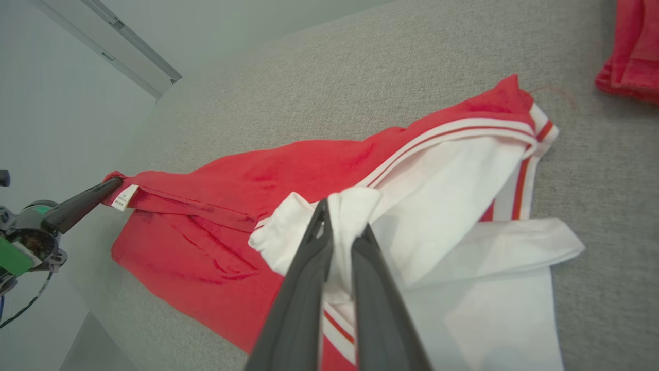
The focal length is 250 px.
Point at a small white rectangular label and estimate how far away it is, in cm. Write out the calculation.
Position in the image: (120, 204)
Endpoints: (117, 208), (131, 184)
Apparent size = sqrt((131 - 117)**2 + (208 - 184)**2) = 28 px
Physical size ~ 3.0 cm
Depth = focal length * physical size / apparent size = 250 * 3.0 / 28 = 26.8 cm
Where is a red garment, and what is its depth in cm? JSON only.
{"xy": [181, 248], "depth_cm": 23.1}
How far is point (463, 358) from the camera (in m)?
0.106
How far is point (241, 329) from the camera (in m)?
0.167
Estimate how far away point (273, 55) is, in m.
0.370
